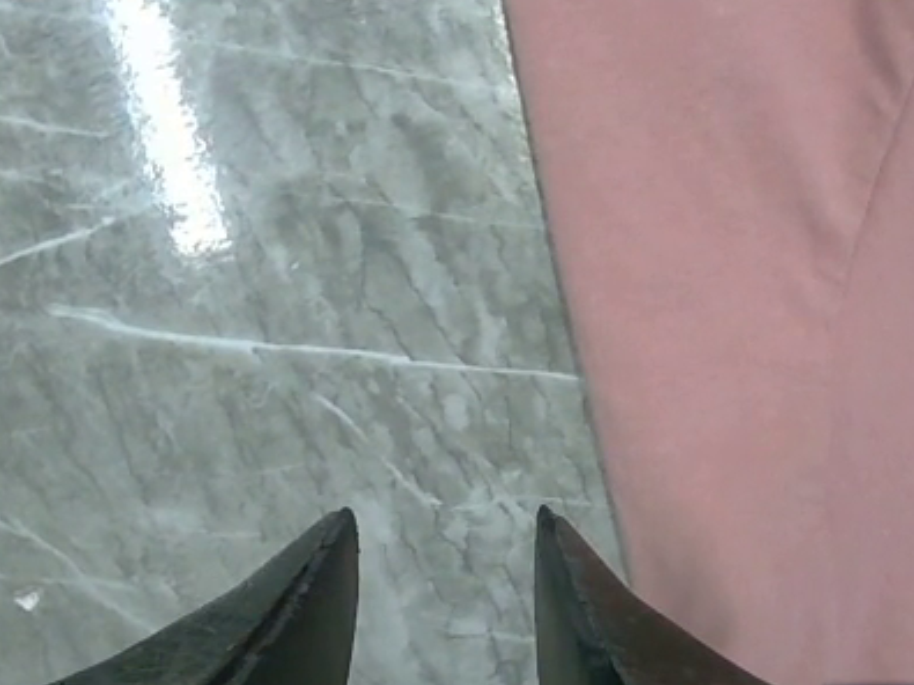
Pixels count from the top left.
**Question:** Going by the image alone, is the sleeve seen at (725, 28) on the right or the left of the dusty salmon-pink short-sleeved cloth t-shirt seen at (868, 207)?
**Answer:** Left

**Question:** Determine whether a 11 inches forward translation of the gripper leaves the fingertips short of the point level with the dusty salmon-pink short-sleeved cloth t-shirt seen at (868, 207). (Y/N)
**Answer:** N

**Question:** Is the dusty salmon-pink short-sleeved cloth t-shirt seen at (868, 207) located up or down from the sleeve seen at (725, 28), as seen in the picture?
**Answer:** Down

